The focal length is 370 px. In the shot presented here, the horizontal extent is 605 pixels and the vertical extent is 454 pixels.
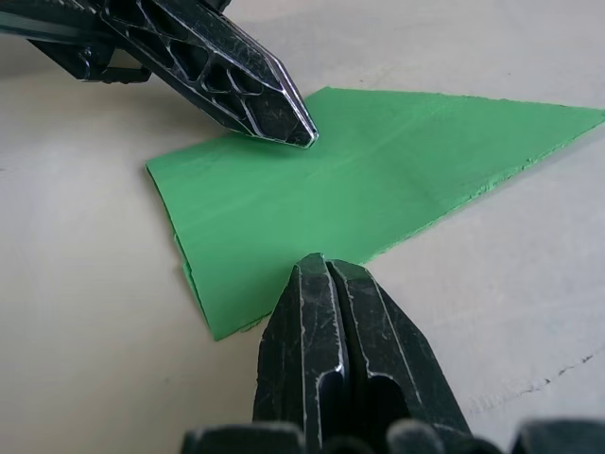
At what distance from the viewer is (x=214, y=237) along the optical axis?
0.375 ft

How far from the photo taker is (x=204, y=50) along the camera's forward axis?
0.110 m

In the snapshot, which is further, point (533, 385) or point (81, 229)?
point (81, 229)

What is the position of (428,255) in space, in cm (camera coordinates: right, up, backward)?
(3.8, -0.9, -11.1)

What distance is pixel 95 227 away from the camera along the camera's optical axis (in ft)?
0.403

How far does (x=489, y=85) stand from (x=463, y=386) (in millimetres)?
119

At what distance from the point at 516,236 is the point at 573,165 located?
3.8cm

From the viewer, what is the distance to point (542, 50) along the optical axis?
0.163m

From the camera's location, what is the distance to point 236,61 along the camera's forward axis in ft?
0.361

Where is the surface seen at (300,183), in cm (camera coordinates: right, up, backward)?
(-0.1, 1.5, -12.8)

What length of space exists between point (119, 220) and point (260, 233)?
0.163 feet

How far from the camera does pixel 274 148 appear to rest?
0.454 ft

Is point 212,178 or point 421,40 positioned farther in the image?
point 421,40

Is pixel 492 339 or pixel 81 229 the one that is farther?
pixel 81 229

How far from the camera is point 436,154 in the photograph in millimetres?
130

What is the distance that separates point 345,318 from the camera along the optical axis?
69 millimetres

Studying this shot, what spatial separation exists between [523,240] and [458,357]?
0.044 m

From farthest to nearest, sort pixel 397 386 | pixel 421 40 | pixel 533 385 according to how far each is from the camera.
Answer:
pixel 421 40, pixel 533 385, pixel 397 386

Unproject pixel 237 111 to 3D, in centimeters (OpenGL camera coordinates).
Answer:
(-2.1, 3.7, -12.1)

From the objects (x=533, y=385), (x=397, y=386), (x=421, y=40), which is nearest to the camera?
(x=397, y=386)

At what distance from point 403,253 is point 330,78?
8.9cm

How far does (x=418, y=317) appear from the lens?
102 mm

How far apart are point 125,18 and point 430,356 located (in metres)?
0.123
